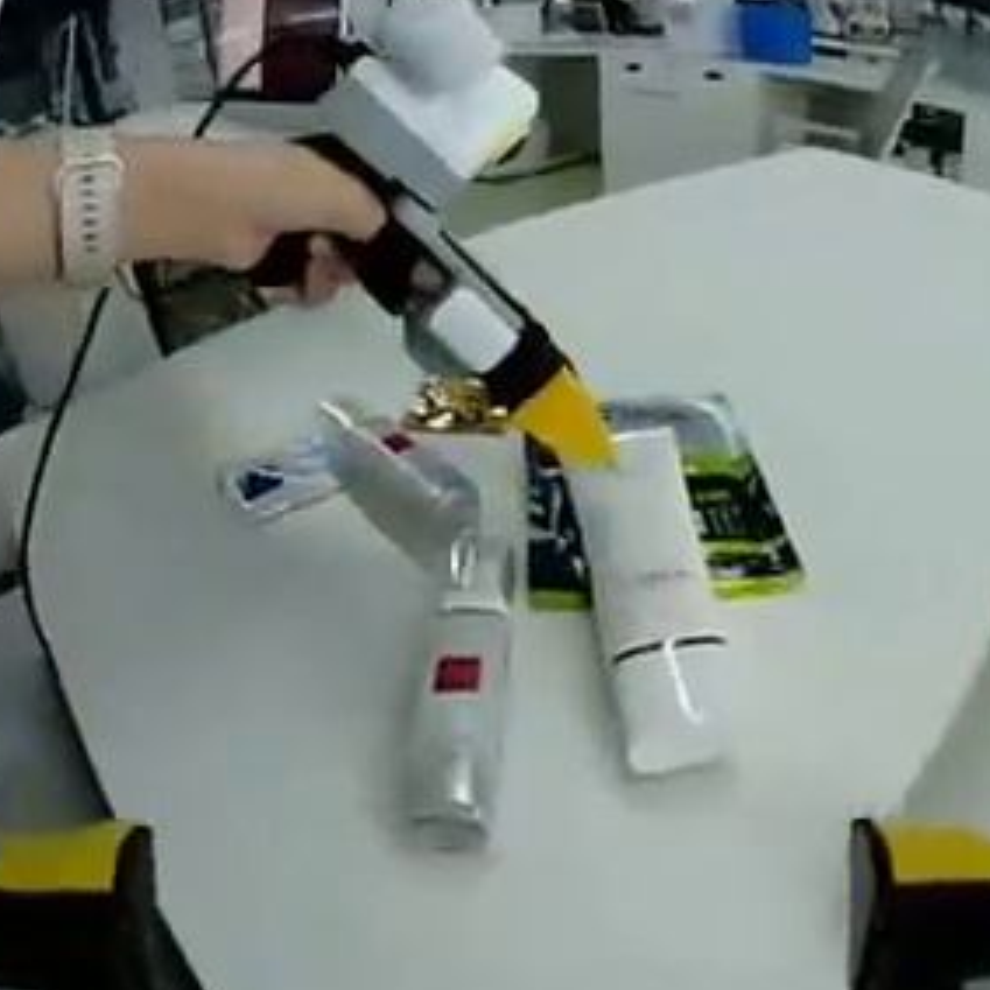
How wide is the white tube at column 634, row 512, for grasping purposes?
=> roughly 4.1 cm
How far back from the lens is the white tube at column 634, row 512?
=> roughly 30.5 cm
